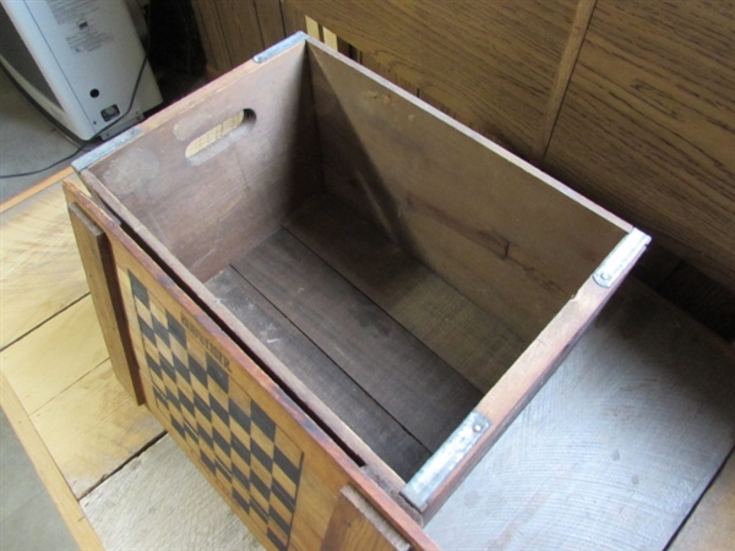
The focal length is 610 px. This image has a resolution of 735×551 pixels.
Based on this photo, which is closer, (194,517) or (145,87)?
(194,517)

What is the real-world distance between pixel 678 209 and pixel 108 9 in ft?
3.42

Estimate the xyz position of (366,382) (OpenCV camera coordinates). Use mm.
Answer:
(-1, 138, 791)

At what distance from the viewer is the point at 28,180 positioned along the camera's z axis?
1.30 meters

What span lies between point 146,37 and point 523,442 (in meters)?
1.16

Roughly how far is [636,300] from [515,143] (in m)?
0.26

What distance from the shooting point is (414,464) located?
2.37 feet

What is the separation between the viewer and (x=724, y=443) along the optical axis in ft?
2.34

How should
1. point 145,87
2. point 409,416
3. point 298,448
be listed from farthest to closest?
1. point 145,87
2. point 409,416
3. point 298,448

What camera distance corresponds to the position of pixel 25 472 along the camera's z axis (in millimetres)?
933

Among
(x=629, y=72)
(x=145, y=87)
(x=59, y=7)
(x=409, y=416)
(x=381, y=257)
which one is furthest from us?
(x=145, y=87)

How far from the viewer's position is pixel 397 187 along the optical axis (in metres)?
0.85

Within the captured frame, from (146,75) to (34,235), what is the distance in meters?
0.44

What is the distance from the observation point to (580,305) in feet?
1.81

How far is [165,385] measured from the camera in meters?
0.73

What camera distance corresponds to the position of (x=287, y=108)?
85 cm

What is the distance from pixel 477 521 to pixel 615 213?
1.28 ft

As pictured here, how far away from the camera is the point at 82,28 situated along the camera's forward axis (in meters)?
1.13

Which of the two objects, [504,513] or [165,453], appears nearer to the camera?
[504,513]

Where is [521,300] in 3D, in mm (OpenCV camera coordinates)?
(197, 32, 788)

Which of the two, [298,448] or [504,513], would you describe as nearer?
[298,448]

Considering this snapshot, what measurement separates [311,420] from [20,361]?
2.15 feet

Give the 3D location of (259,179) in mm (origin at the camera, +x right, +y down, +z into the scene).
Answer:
(-157, -139, 888)
